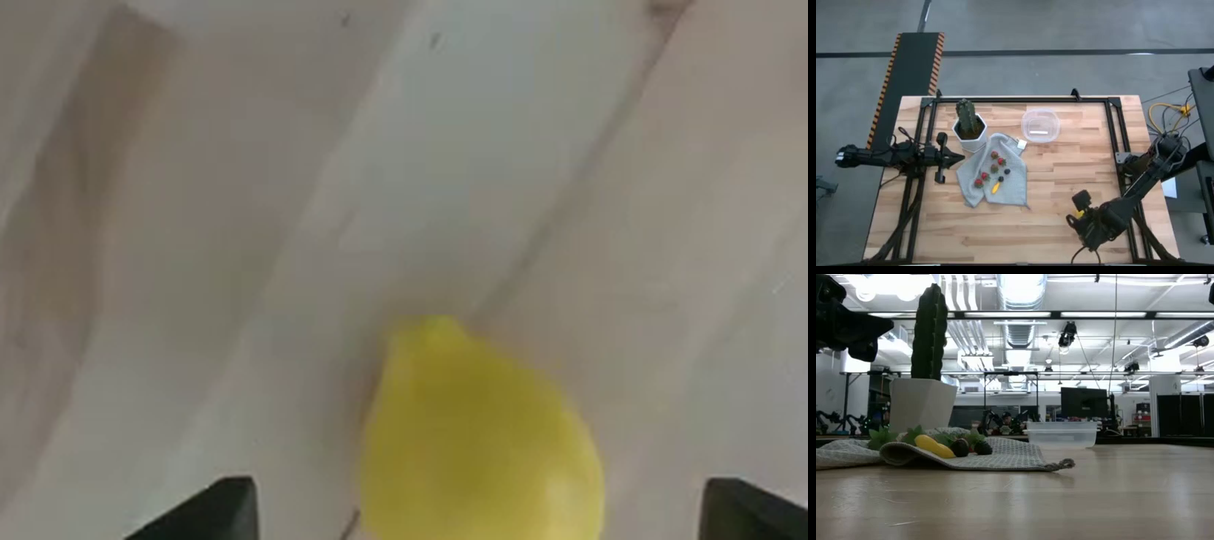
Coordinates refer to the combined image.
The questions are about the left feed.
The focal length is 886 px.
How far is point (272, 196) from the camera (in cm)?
16.5
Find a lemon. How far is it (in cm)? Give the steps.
Pixel: (481, 476)
Endpoints: (362, 442), (603, 507)
Apparent size = √((603 − 362)² + (507 − 442)²) = 250 px
Physical size ≈ 4.4 cm
Distance = focal length × physical size ÷ apparent size = 886 × 4.4 ÷ 250 = 15.6 cm
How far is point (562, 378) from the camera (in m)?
0.188
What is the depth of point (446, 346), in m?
0.157
